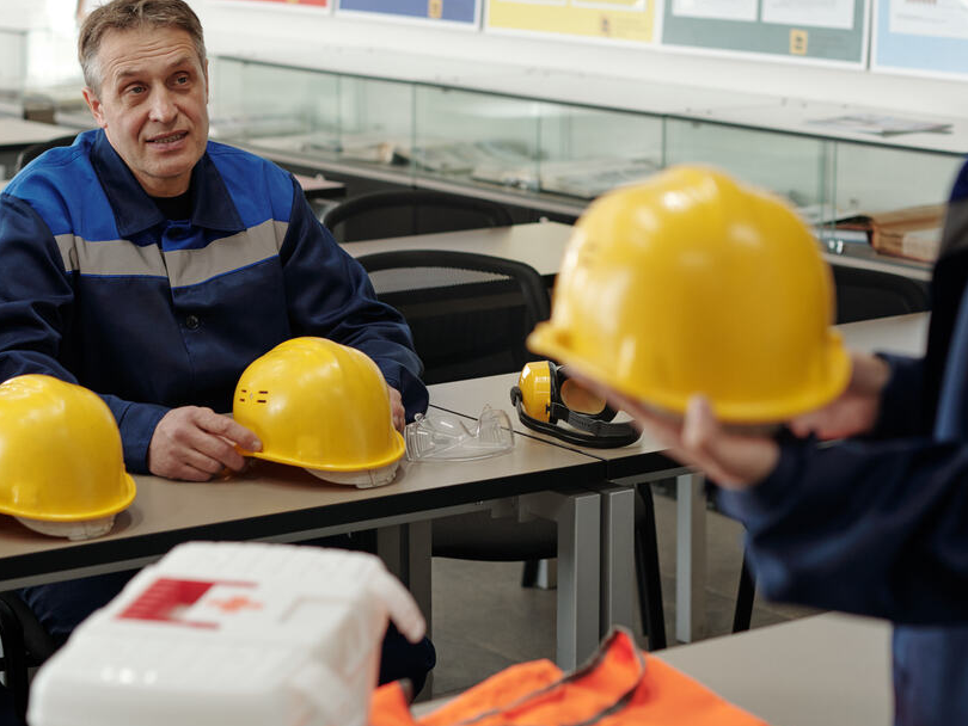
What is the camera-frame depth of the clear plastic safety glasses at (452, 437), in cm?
267.0
